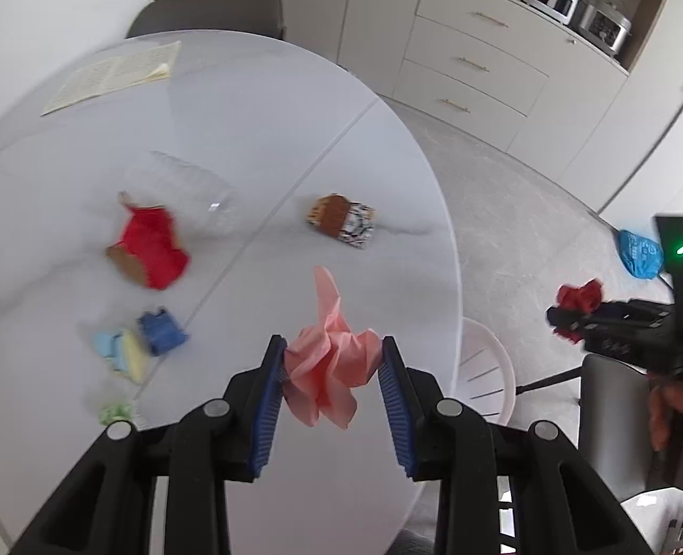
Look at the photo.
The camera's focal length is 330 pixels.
Depth estimate for the green scrap at (117, 411), please.
Options: 19.6 centimeters | 39.6 centimeters
19.6 centimeters
Depth estimate for the red wrapper at (148, 249), please.
Options: 26.1 centimeters | 18.4 centimeters | 37.2 centimeters | 52.8 centimeters
26.1 centimeters
Depth estimate for point (491, 131), please.
Options: 85.4 centimeters | 171.3 centimeters
171.3 centimeters
Depth estimate for the crumpled pink paper at (332, 371), please.
Options: 21.7 centimeters | 5.4 centimeters | 10.8 centimeters | 43.6 centimeters
10.8 centimeters
Depth estimate for the bin at (488, 376), please.
Options: 58.6 centimeters | 177.6 centimeters | 309.1 centimeters | 102.1 centimeters
58.6 centimeters
